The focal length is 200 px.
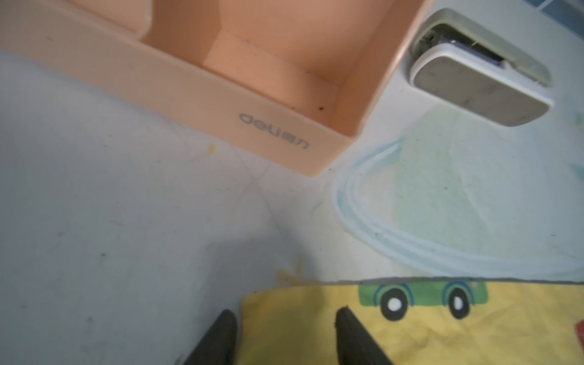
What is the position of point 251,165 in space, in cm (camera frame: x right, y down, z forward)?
(-2.0, -1.6, 12.0)

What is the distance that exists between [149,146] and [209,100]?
5.1cm

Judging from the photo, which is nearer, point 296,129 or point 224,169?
point 296,129

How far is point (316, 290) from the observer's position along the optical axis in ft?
0.365

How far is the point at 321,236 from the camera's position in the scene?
0.393 ft

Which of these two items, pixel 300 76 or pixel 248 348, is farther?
pixel 300 76

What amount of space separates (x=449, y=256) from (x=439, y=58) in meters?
0.125

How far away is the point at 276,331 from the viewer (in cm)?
10.2

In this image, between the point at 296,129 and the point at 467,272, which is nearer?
the point at 296,129

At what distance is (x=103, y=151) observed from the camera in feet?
0.344

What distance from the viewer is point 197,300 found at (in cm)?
9.8

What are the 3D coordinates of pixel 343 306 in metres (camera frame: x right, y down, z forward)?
(0.032, 0.058, 0.113)

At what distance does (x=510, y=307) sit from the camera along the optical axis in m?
0.137

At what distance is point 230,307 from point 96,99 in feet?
0.408

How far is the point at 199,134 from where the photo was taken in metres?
0.117

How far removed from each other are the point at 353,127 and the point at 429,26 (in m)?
0.134

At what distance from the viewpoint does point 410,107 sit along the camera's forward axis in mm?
158

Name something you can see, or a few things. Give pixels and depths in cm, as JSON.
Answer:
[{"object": "small grey stapler", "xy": [480, 82], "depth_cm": 14.4}]
